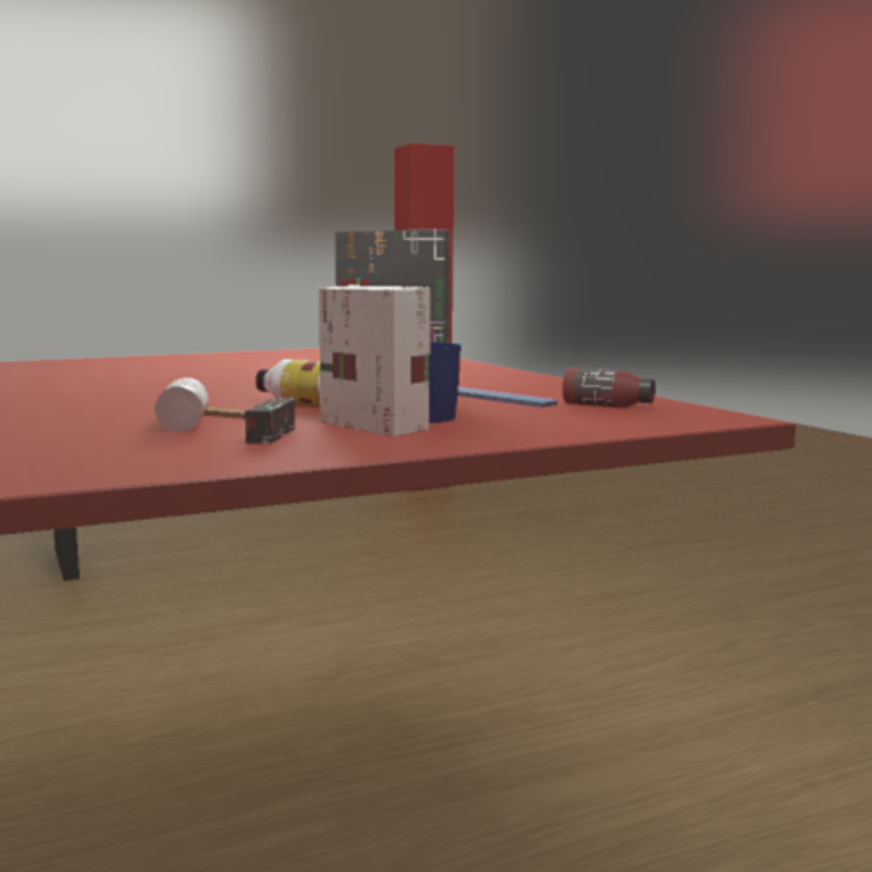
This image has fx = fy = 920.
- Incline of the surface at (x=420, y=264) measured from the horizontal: 90°
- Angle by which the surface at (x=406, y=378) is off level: 90°
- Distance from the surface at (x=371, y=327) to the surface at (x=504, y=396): 291 millimetres
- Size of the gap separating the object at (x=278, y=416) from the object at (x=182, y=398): 67 millimetres
